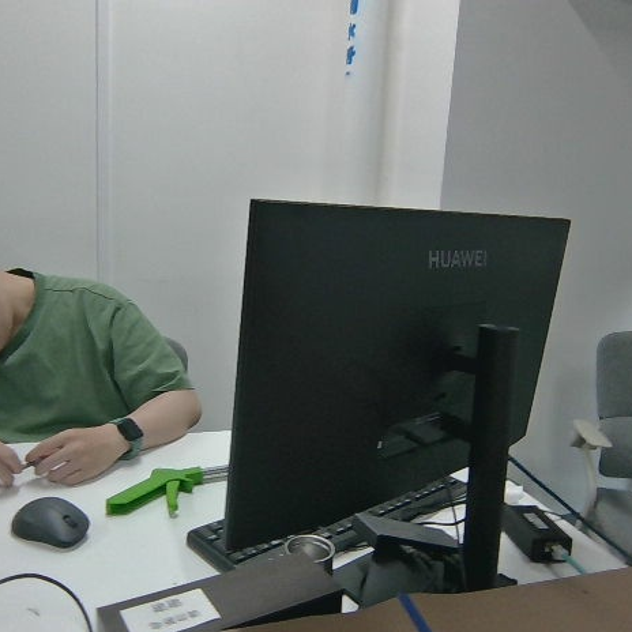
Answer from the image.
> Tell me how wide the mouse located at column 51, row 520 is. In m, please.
I'd say 0.060 metres.
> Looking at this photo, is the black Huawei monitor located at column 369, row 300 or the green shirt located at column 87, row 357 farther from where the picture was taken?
My answer is the green shirt.
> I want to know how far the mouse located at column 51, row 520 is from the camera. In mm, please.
Its depth is about 807 millimetres.
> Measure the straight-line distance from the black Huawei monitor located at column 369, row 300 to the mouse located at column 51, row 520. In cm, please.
roughly 51.9 centimetres
